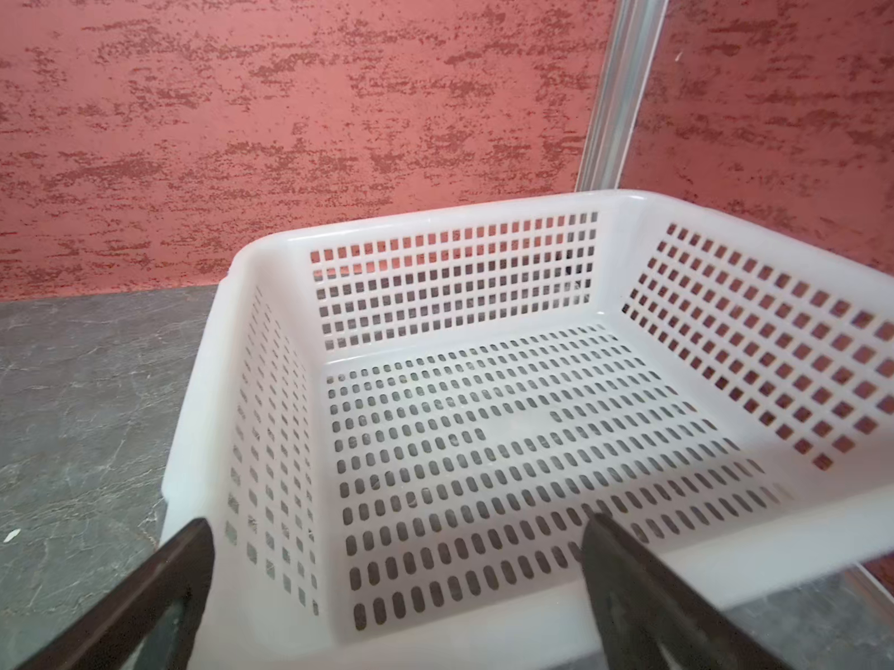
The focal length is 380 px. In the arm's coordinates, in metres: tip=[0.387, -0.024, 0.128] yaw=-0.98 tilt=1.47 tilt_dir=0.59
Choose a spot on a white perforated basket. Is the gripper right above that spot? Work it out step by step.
White perforated basket: at (470, 375)
Going straight down, the gripper lands: below the picture
Gap right in the picture: about 0.061 m
Gap up in the picture: about 0.178 m
Picture right, in the arm's axes = (cos(yaw), sin(yaw)) = (cos(-0.98), sin(-0.98)) = (0.557, -0.830)
Picture up, in the arm's axes = (-sin(yaw), cos(yaw)) = (0.830, 0.557)
Move = gap right * picture right + gap up * picture up = 0.061 * (0.557, -0.830) + 0.178 * (0.830, 0.557) = (0.182, 0.049) m
Goal = tip + move = (0.387, -0.024) + (0.182, 0.049) = (0.569, 0.025) m
Length of the move = sqrt(0.182^2 + 0.049^2) = 0.188 m
Lined up (within 0.02 m)? 0.188 >= 0.02, so no
